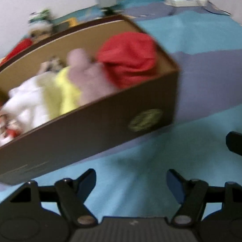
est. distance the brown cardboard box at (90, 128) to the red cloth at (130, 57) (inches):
4
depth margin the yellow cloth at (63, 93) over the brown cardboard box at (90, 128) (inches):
3
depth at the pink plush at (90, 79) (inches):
9
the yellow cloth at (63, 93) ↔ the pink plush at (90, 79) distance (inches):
2
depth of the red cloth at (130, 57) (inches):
8
